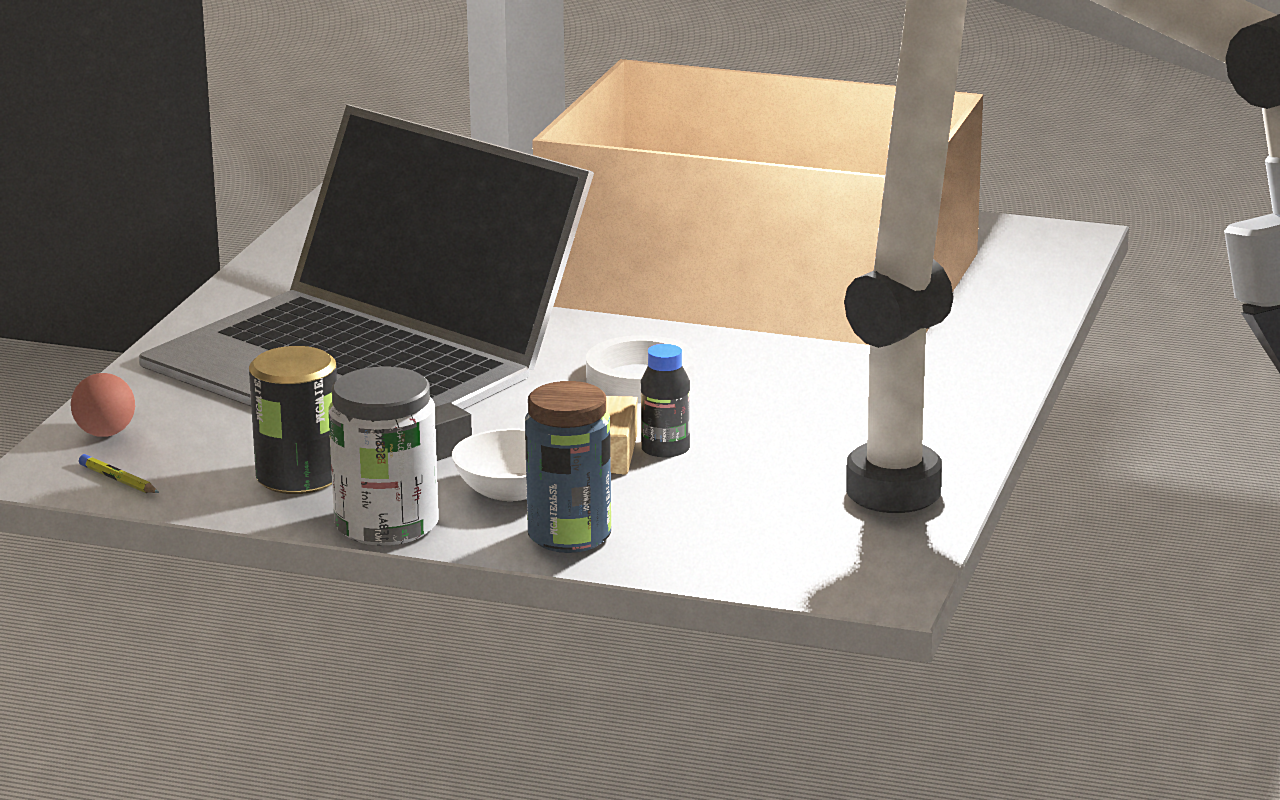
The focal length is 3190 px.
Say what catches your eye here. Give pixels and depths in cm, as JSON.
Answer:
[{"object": "laptop", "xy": [410, 266], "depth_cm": 304.3}]

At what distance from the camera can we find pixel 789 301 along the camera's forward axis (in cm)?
302.5

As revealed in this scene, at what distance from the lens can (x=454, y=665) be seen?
3732mm

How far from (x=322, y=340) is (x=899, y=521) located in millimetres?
635

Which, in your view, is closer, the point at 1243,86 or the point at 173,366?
the point at 1243,86

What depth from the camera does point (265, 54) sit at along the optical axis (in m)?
5.846

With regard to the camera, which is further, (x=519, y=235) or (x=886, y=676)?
(x=886, y=676)

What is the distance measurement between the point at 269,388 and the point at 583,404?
0.288 metres

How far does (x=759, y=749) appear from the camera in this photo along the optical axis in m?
3.550

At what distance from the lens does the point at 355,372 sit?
8.682ft

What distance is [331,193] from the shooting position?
3113mm

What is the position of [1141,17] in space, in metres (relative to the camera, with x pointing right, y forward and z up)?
(0.372, 2.363, 0.284)

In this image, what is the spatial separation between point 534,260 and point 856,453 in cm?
41.3

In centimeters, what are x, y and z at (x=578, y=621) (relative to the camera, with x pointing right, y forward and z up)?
(-7.4, 382.9, -26.6)

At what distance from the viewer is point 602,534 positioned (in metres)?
2.627

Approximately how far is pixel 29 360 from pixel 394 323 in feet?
5.410

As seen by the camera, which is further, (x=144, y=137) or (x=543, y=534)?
(x=144, y=137)

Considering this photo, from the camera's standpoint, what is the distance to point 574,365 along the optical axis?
2978 millimetres
